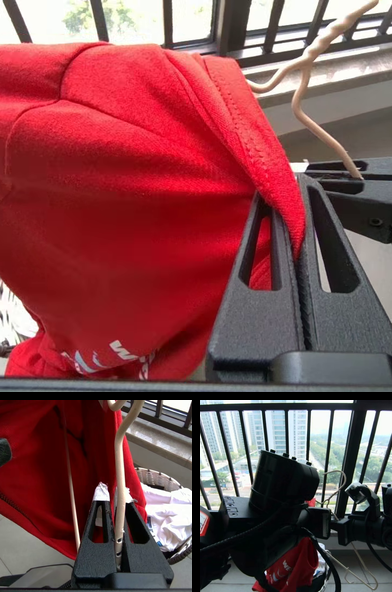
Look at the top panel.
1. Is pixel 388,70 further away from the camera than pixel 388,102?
no
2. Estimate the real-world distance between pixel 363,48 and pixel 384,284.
About 71.3 centimetres apart.
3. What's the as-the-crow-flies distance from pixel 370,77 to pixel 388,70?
Best guess: 6.6 centimetres.
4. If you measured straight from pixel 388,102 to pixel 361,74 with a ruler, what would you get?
Roughly 28.5 centimetres in a straight line.
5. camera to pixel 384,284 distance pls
92.9 centimetres or so.
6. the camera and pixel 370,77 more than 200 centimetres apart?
no
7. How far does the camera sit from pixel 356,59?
99.4 centimetres.
